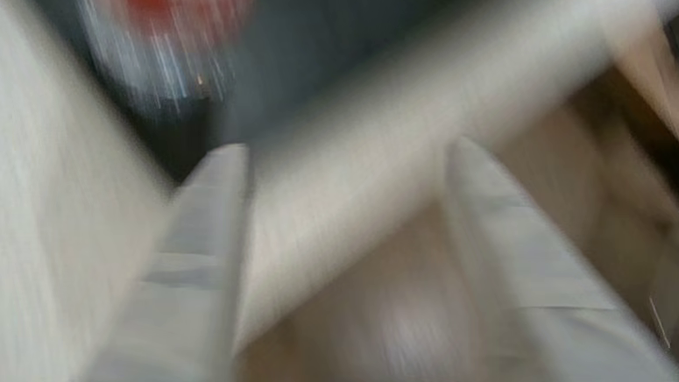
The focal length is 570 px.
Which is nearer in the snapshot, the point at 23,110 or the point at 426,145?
the point at 23,110

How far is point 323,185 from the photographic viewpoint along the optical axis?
11.20 inches

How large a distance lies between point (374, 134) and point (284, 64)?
0.194 feet

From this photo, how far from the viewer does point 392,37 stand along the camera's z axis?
1.053 ft

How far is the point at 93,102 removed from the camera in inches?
10.24

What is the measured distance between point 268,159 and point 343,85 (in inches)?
2.34

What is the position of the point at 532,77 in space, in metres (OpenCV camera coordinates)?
(0.112, -0.066, 0.345)

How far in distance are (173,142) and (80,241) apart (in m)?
0.061

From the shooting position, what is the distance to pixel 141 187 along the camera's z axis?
10.10 inches

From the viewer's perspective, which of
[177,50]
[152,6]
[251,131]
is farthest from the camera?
[251,131]

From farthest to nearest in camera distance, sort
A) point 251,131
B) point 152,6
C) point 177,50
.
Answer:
1. point 251,131
2. point 177,50
3. point 152,6

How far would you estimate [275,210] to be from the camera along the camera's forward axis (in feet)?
0.895

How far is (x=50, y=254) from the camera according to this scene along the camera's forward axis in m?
0.236

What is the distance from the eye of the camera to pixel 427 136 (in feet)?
1.021

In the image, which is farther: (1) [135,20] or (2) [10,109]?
(2) [10,109]

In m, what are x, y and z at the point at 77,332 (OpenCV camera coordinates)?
(-0.109, 0.059, 0.230)

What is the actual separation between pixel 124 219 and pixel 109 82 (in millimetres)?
67

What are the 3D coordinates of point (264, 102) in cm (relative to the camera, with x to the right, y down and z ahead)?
(-3.8, -4.4, 28.6)

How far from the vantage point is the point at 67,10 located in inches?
10.53

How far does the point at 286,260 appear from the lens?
0.268 meters

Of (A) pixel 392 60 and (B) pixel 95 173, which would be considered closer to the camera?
(B) pixel 95 173

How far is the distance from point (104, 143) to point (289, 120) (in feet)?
0.294

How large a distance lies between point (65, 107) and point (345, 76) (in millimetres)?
140
